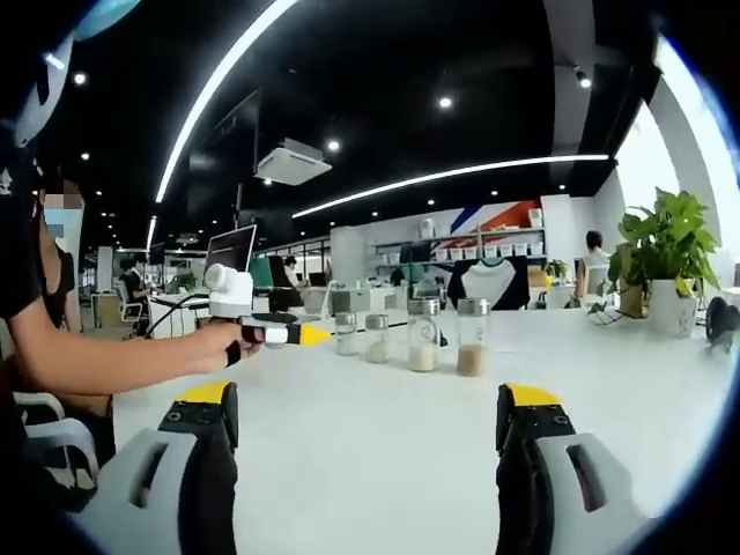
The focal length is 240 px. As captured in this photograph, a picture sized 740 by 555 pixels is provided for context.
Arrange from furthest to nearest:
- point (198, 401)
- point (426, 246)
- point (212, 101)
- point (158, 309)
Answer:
point (426, 246), point (212, 101), point (158, 309), point (198, 401)

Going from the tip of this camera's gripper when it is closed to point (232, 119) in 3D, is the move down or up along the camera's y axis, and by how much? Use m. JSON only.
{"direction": "up", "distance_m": 0.652}

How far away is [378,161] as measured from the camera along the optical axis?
12.437 ft

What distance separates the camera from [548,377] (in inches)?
10.58

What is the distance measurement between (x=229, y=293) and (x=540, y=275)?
9.861 feet

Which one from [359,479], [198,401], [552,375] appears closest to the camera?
[198,401]

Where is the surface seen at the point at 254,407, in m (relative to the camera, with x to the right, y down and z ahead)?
(-0.142, 0.165, 0.254)

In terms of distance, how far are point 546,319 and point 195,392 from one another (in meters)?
0.901

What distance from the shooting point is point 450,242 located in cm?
513.8

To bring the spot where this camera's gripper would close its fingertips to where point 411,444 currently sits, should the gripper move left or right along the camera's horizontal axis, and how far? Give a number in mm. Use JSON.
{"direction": "right", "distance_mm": 30}

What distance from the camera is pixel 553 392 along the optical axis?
0.732 feet

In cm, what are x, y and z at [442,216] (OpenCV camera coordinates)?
(175.3, -142.0, 542.1)

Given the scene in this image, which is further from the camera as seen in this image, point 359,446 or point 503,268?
point 503,268

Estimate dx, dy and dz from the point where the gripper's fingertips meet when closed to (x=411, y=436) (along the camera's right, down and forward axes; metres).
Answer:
(0.032, 0.102, 0.074)

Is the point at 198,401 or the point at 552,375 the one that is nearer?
the point at 198,401

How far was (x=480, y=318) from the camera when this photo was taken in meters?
0.333

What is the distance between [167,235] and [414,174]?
19.596 ft

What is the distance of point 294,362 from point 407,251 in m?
3.757

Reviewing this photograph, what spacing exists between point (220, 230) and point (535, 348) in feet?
19.722

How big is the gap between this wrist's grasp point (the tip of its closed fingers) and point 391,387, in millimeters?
227

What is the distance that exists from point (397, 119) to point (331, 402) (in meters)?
3.283

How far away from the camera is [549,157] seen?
251.8cm

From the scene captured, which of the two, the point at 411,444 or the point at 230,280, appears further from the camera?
the point at 230,280

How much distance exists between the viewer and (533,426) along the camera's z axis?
0.062 m

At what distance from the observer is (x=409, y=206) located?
566.9cm

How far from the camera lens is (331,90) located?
6.899 ft

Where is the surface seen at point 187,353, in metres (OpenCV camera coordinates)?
(-0.236, 0.100, 0.247)
